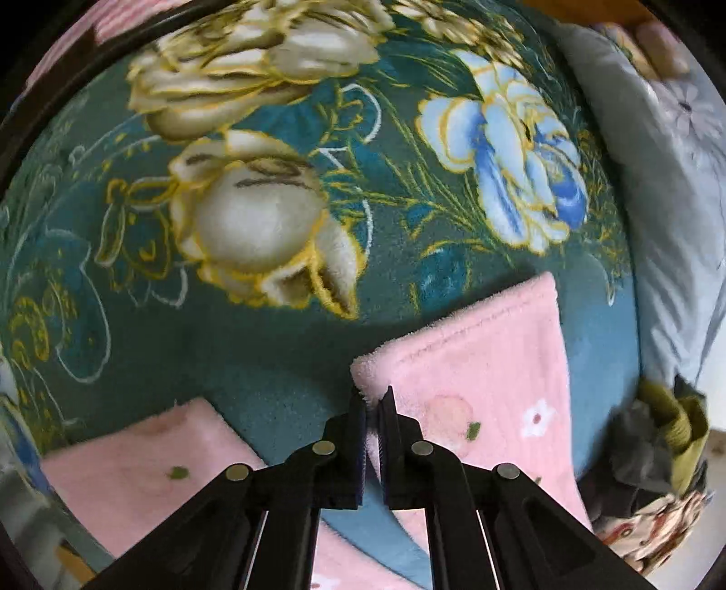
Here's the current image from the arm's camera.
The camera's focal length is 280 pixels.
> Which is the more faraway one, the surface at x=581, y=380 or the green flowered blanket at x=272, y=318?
the surface at x=581, y=380
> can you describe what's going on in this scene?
a black two-fingered gripper is pinching the corner of a soft pink cloth with a flower pattern. the cloth is over a dark green and blue surface printed with big cream and blue flowers. there's pale grey fabric at the upper right and a bundle of mixed cloth at the lower right.
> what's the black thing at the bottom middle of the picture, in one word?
gripper
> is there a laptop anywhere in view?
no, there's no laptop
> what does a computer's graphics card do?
it handles the calculations needed to draw images and video on the screen.
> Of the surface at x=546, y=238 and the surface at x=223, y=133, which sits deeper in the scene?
the surface at x=546, y=238
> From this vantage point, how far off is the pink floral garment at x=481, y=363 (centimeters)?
13.3 centimetres
